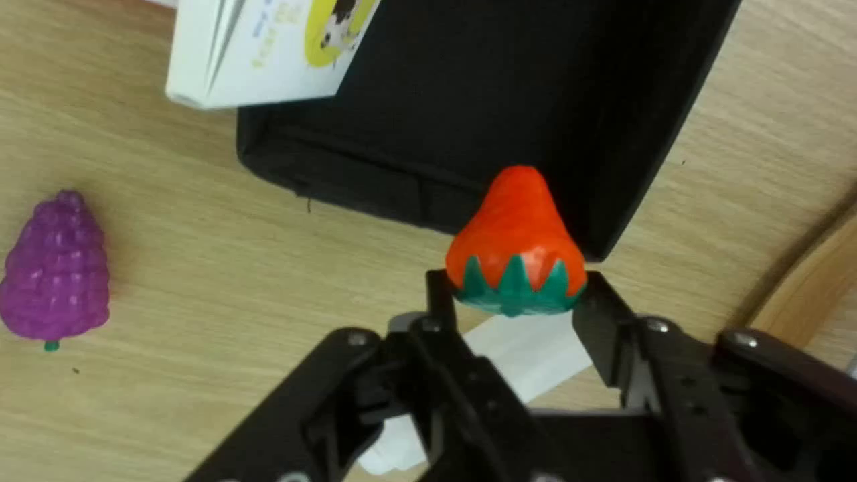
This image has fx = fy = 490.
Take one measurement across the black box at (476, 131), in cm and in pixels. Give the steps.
Real span ≈ 17.8 cm
Opposite edges: (236, 131), (679, 131)
Span in pixels = 679 − 236 = 443 px
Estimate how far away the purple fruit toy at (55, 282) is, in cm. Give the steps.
Real span ≈ 7.4 cm
Opposite edges: (55, 195), (55, 343)
Span in pixels = 343 − 195 = 148 px
Distance = focal length × real span / span in pixels = 490 × 7.4 / 148 = 24.5 cm
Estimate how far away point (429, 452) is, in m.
0.11
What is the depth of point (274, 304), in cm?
29.3
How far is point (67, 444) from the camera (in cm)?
32.7
